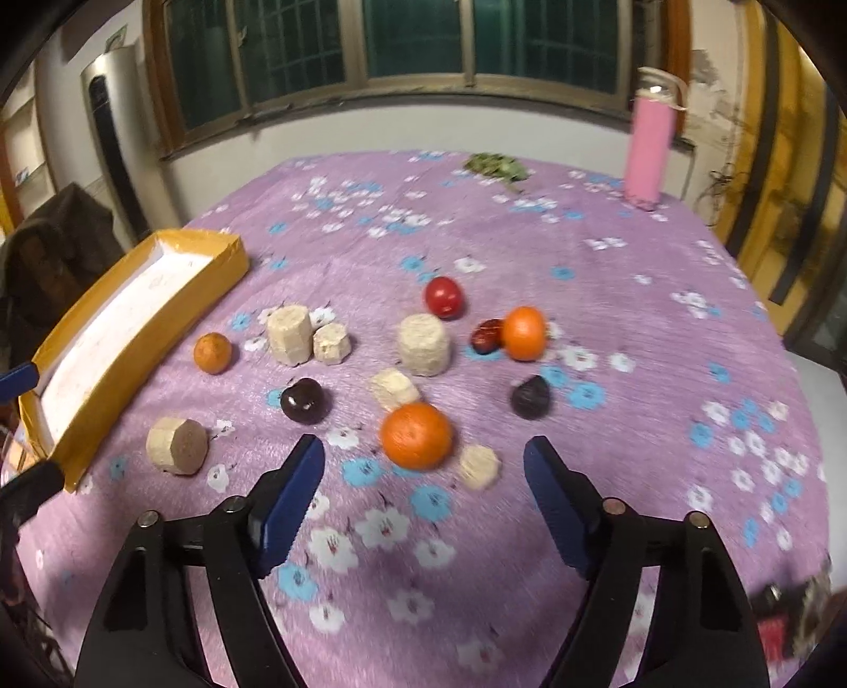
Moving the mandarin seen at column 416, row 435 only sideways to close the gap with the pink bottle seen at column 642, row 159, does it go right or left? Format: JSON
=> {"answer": "right"}
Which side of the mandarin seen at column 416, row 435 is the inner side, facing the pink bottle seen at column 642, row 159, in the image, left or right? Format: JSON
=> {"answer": "right"}
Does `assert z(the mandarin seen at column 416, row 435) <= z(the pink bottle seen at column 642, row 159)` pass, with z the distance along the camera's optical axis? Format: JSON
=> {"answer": "yes"}
